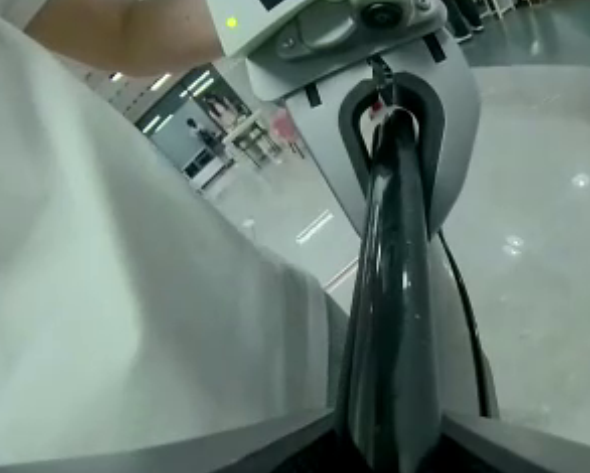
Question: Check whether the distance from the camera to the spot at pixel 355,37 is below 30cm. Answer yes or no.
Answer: Yes.

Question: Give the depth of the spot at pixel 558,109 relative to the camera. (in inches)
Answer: It's about 55in away.

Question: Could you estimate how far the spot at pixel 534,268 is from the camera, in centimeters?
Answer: That's 93cm.

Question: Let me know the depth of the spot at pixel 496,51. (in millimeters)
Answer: Close to 1970mm.

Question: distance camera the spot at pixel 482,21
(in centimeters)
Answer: 295cm, roughly.

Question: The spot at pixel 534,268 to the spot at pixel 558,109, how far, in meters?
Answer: That's roughly 1.32m.

